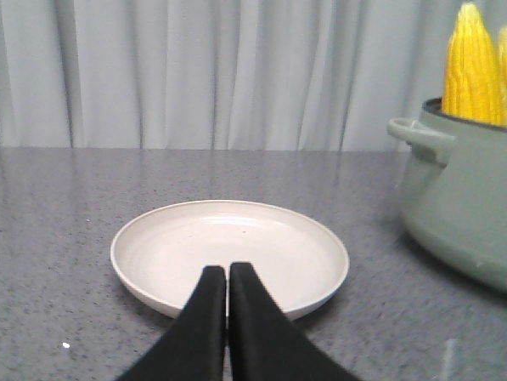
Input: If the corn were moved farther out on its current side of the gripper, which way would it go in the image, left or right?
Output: right
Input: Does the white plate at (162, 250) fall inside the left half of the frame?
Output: yes
